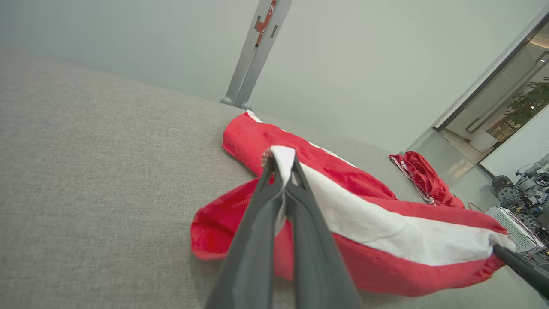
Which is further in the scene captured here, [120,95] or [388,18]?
[388,18]

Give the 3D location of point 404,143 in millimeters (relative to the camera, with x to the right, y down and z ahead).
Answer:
(697, -25, 1112)

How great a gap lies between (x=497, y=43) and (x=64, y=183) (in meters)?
1.34

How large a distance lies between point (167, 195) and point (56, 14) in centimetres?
59.6

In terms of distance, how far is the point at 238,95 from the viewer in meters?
0.70

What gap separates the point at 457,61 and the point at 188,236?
1133 millimetres

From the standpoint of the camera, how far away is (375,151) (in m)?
0.57

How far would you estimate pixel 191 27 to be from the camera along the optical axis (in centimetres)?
54.2

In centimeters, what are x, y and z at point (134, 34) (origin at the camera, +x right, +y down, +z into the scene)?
(-35.8, -29.1, 52.0)

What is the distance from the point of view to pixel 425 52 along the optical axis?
0.77 meters

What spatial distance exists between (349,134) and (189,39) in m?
0.74

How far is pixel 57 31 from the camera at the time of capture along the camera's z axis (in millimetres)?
474

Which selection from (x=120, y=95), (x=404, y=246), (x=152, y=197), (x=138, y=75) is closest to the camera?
(x=404, y=246)

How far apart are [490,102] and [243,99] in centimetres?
446.9

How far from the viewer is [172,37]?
0.55 metres

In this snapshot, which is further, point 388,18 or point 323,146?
point 388,18

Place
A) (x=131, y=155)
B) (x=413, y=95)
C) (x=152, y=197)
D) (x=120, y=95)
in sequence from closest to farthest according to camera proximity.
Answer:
(x=152, y=197)
(x=131, y=155)
(x=120, y=95)
(x=413, y=95)

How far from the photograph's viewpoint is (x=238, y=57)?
62.2 centimetres

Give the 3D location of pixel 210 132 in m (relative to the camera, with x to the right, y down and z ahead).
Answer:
(-0.091, -0.022, 0.301)

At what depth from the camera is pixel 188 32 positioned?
21.65 inches

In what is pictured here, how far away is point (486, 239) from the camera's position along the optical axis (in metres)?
0.19

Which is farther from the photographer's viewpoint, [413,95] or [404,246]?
[413,95]
